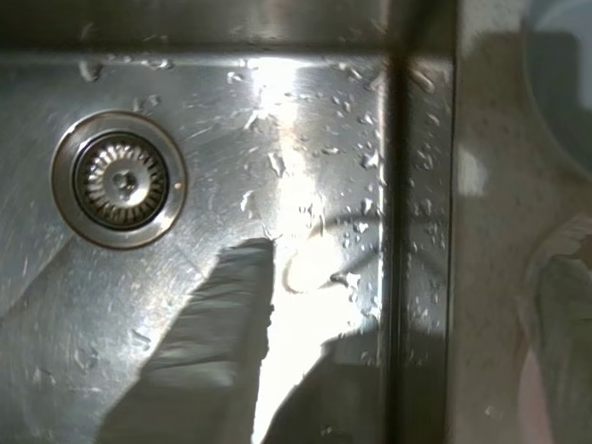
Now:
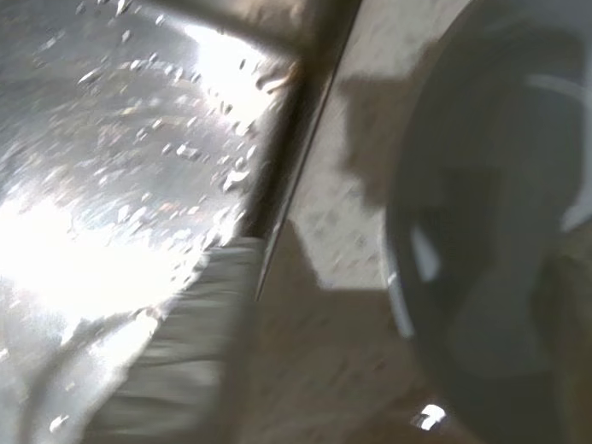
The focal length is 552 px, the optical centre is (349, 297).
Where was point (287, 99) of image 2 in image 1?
[390, 87]
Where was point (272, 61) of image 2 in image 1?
[370, 65]
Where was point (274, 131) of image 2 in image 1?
[389, 113]
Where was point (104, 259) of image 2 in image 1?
[298, 248]
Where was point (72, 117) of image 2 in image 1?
[246, 155]
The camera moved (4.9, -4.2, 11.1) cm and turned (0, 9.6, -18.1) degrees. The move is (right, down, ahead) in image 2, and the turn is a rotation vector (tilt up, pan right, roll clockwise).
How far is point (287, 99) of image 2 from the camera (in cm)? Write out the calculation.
Same point in image 1: (390, 87)
Lens distortion: small
Without the rotation = (390, 87) rotated by (0, -9.6, 18.1) degrees = (362, 97)
Disparity in x = 362 - 287 = 75 px
Pixels from centre = 362 - 349 = 13 px
Depth = (focal length · move right - pixels from centre · move ahead) / disparity = (552 · 4.9 - 13 · 11.1) / 75 = (2704.8 - 144.3) / 75 = 2560.5 / 75 = 34.1 cm
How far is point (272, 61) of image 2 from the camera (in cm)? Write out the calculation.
Same point in image 1: (370, 65)
Lens distortion: small
Without the rotation = (370, 65) rotated by (0, -9.6, 18.1) degrees = (350, 69)
Disparity in x = 350 - 272 = 78 px
Pixels from centre = 350 - 349 = 1 px
Depth = (focal length · move right - pixels from centre · move ahead) / disparity = (552 · 4.9 - 1 · 11.1) / 78 = (2704.8 - 11.1) / 78 = 2693.7 / 78 = 34.5 cm
